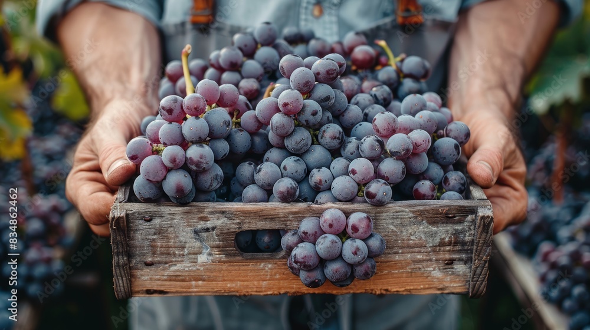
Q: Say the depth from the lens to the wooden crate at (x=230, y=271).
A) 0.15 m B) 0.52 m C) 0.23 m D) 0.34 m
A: B
